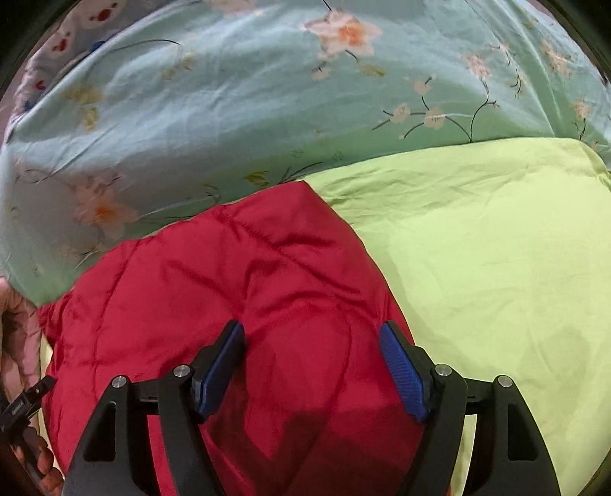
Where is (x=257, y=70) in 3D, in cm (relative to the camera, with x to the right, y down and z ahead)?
(-4.1, -15.7, 14.5)

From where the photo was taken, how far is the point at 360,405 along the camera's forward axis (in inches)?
3.41

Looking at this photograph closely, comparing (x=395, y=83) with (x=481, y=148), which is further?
(x=481, y=148)

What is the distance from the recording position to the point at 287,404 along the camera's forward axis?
0.295 feet

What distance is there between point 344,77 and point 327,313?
0.19 metres

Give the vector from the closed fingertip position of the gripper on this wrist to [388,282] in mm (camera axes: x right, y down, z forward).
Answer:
(60, -19, 40)

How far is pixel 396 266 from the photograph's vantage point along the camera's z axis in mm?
174

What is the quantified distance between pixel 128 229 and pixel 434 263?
33.4 cm

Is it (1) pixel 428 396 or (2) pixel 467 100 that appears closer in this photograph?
(1) pixel 428 396

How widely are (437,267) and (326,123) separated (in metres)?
0.15

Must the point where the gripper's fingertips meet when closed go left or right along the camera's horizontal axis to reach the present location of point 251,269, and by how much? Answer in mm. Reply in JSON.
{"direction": "left", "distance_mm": 31}

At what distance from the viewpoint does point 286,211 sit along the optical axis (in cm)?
13.2

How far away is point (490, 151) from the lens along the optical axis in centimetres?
18.9

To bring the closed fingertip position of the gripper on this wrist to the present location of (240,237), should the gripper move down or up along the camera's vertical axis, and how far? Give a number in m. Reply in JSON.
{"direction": "up", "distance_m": 0.049}

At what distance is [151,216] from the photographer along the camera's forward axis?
0.745ft

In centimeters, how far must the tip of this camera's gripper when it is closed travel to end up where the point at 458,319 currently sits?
10.4

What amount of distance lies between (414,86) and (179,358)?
28.4 cm

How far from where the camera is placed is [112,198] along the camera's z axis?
0.622 feet

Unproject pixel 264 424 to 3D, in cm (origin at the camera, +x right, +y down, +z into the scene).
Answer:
(-2.0, 7.5, 8.6)

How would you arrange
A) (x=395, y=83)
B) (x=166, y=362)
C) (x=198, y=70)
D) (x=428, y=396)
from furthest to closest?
(x=395, y=83) → (x=198, y=70) → (x=166, y=362) → (x=428, y=396)

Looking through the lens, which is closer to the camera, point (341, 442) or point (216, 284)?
point (341, 442)

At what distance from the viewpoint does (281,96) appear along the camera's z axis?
0.16m

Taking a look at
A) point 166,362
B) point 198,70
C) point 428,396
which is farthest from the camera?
point 198,70

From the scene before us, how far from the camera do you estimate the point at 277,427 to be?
0.09 metres

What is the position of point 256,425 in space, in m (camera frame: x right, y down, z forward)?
(-0.023, 0.076, 0.086)

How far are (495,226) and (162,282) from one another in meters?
0.26

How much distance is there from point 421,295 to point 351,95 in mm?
177
